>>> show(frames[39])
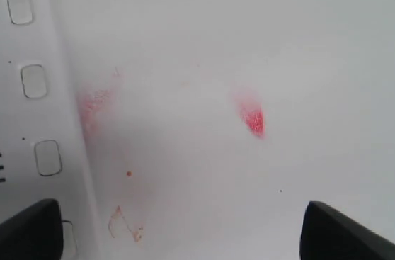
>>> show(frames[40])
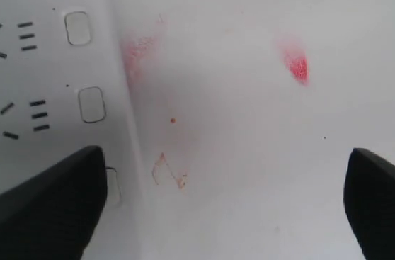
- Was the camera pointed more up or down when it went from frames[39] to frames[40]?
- down
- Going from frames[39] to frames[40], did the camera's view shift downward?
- yes
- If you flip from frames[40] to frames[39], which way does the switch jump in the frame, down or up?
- down
